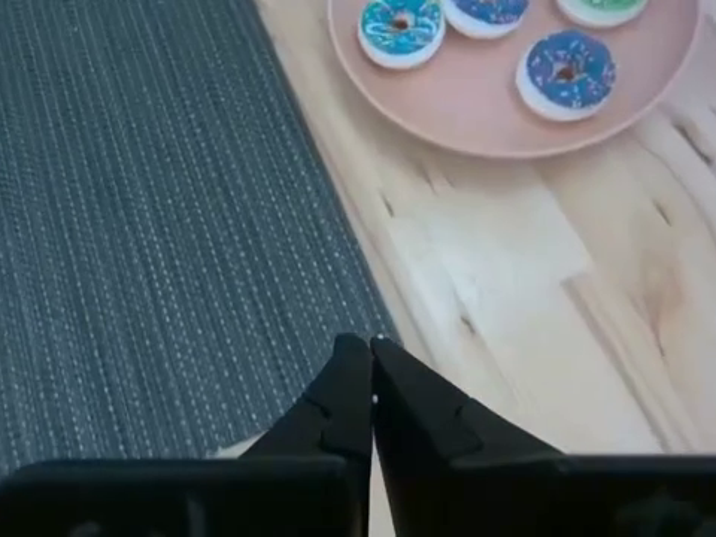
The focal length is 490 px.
Where along the depth axis is the surface at column 224, row 151, counting from the camera? Give it in meters. 0.282 meters.
Can you tell how far the surface at column 6, row 140 is from the camera? Give it in meters. 0.290 meters.
Looking at this photo, what's the depth of the surface at column 154, row 94? Give it in meters. 0.294 meters.
How far back from the lens is the surface at column 530, row 73? Give it in meters. 0.263 meters.
Depth check: which is nearer the camera, the surface at column 355, row 396 or the surface at column 549, row 294? The surface at column 355, row 396.
